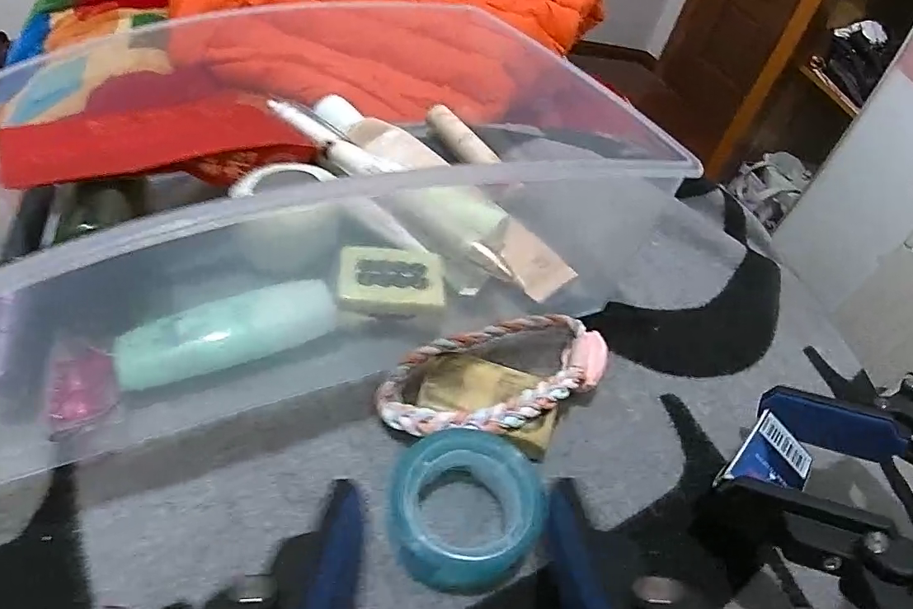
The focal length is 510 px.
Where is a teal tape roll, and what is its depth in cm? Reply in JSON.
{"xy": [449, 567], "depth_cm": 11.3}
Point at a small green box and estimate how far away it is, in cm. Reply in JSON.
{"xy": [375, 280], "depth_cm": 12.1}
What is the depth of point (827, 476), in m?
0.172
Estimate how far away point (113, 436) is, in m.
0.118
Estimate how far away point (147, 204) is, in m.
0.145
